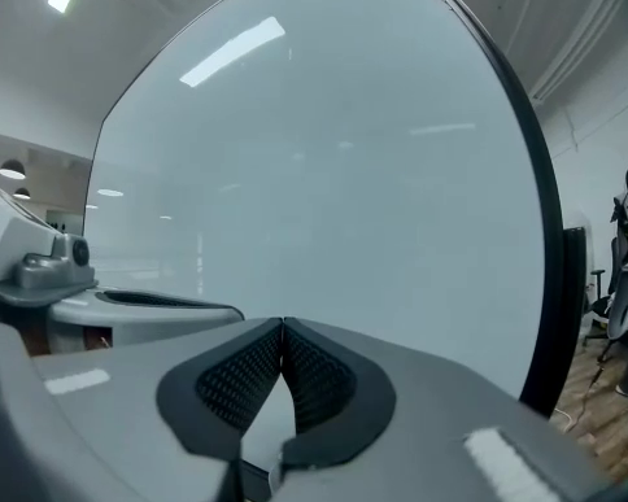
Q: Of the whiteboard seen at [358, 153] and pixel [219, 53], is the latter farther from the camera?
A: yep
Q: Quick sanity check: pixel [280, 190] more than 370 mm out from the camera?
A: nope
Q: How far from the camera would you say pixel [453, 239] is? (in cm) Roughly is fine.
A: 11
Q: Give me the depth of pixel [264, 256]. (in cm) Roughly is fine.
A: 17
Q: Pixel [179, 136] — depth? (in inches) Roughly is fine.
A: 8
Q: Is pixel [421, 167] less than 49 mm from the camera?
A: nope
